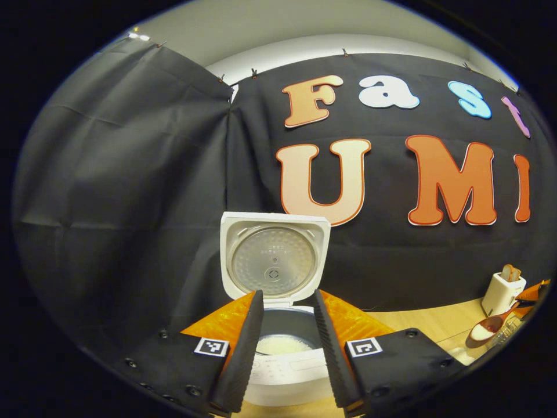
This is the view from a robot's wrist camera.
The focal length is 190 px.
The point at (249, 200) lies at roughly 80.4 cm from the camera.
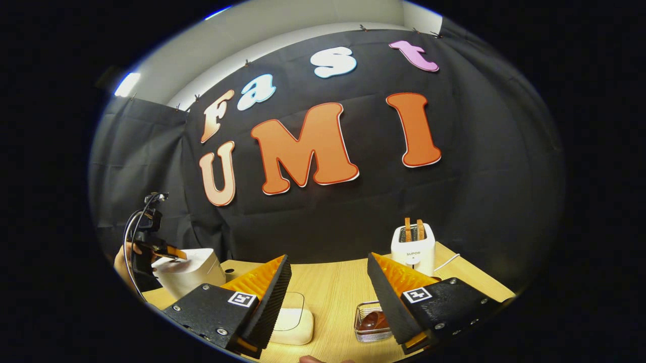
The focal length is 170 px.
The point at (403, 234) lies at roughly 42.6 cm from the camera.
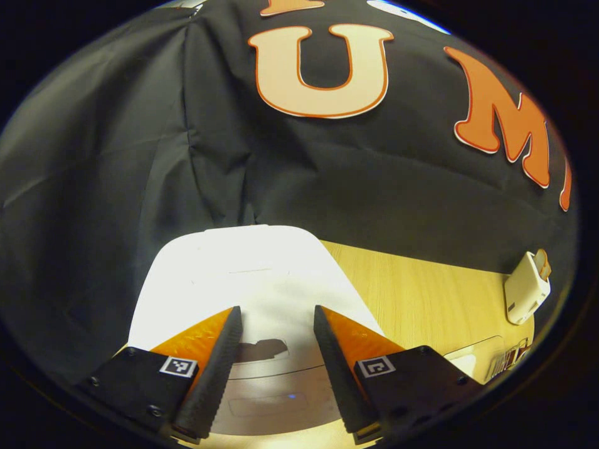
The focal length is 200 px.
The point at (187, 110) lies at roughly 28.7 cm from the camera.
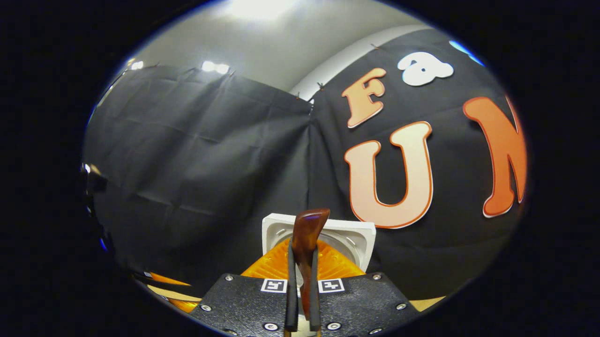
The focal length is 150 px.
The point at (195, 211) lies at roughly 43.7 cm from the camera.
